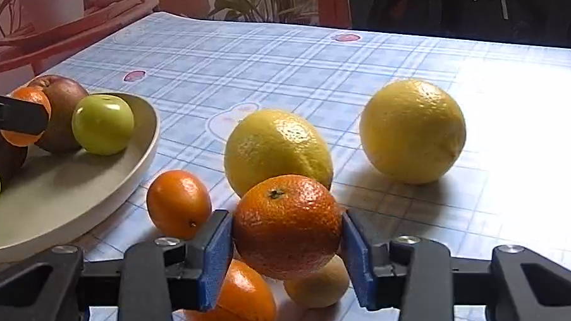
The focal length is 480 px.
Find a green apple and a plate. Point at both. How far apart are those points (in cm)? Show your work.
Green apple: at (102, 118), depth ≈ 32.4 cm
Plate: at (60, 195), depth ≈ 30.8 cm
Difference in the image plane ≈ 6.1 cm
Depth difference = 32.4 - 30.8 = 1.6 cm
Straight-line distance = sqrt(difference in the image plane^2 + depth difference^2) = sqrt(6.1^2 + 1.6^2) = 6.3 cm
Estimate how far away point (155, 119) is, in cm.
32.8
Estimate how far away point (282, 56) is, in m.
0.458
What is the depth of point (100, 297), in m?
0.086
